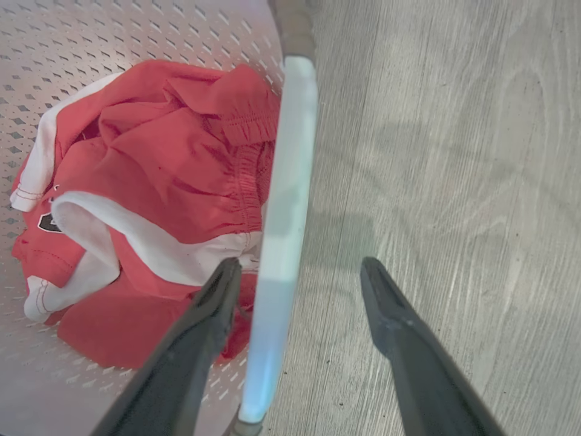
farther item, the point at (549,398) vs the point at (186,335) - the point at (549,398)
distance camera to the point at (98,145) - 0.206m
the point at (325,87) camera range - 0.237m
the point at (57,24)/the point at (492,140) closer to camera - the point at (57,24)
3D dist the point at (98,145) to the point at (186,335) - 0.187m
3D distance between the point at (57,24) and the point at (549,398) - 0.411m
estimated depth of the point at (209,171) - 0.199m
